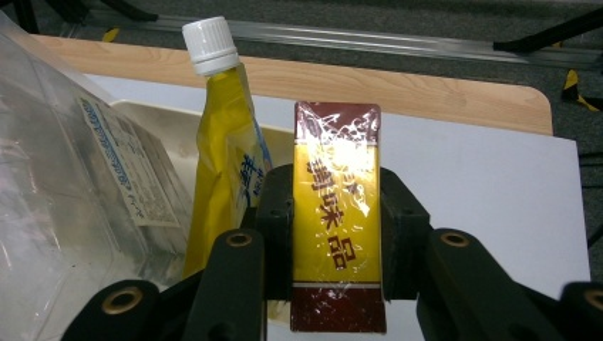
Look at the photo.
Width of the white cap at (208, 39) please. (Unit: cm) Tell me briefly.
Answer: The true width of the white cap at (208, 39) is 1.7 cm.
Can you tell how far the white cap at (208, 39) is from the camera, in cm? Tell me briefly.
Answer: The camera is separated from the white cap at (208, 39) by 12.3 cm.
